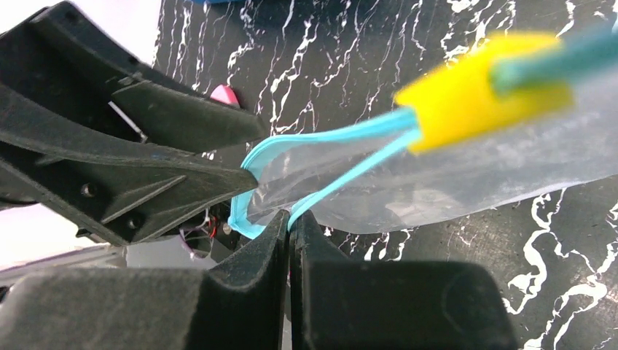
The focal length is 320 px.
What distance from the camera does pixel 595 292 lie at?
10.49 inches

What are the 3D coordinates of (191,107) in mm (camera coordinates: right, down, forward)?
(-69, -41, 185)

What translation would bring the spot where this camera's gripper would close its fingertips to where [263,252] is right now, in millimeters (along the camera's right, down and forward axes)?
(-5, 5, -56)

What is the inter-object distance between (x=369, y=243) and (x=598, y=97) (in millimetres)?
255

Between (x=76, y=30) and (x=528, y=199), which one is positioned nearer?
(x=76, y=30)

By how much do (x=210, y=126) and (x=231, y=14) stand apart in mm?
397

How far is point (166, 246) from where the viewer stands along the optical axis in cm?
65.0

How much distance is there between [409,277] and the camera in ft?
0.11

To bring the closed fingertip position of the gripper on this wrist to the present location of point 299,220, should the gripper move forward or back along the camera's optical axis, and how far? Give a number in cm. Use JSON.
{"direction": "back", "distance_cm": 1.8}

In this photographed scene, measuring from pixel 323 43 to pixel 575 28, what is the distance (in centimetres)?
25.7

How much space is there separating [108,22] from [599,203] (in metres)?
0.78

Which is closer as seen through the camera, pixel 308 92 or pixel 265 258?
pixel 265 258

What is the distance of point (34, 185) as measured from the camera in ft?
0.45

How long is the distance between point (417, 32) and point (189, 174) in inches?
11.85

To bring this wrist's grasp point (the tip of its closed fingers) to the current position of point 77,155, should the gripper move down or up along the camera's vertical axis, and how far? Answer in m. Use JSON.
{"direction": "up", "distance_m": 0.027}

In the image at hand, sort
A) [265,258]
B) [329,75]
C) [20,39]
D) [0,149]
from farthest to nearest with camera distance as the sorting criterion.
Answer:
[329,75]
[20,39]
[0,149]
[265,258]

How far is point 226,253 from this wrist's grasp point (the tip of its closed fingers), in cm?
42.8

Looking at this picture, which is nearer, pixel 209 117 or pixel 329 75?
pixel 209 117

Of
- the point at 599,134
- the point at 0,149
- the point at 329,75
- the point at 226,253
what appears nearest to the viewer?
the point at 0,149

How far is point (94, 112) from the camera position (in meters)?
0.17

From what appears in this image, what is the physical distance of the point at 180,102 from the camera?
0.597ft

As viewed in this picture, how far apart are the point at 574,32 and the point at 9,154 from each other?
1.284ft

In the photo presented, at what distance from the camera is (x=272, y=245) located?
0.10 m

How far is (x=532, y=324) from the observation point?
0.962 feet

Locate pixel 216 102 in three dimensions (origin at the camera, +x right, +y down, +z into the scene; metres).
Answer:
(-0.055, -0.045, 0.187)

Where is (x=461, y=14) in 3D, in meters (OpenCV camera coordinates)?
(0.154, -0.165, 0.316)

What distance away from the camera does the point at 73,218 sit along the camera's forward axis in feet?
0.52
